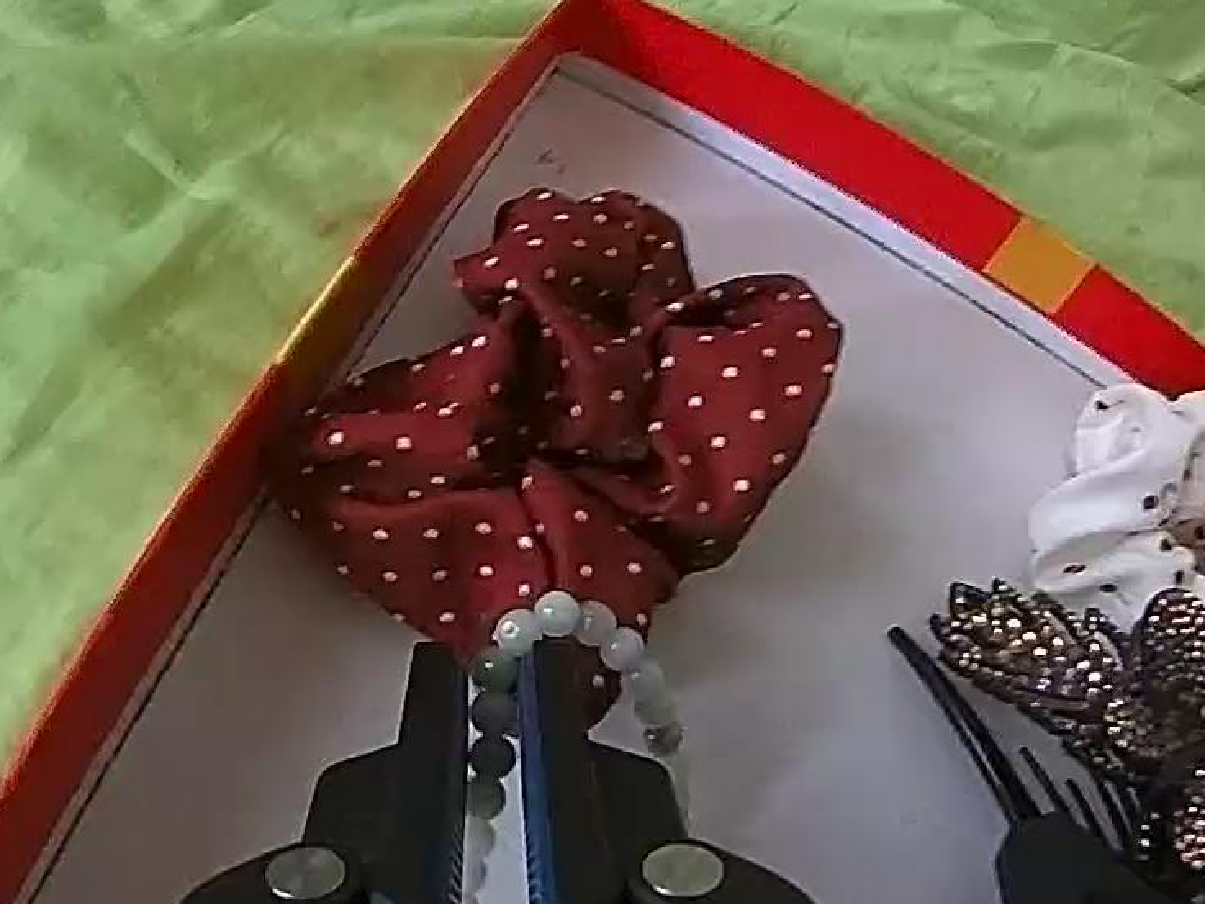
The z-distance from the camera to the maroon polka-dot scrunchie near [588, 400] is 15 centimeters.
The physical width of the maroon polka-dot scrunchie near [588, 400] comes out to 8 centimeters.
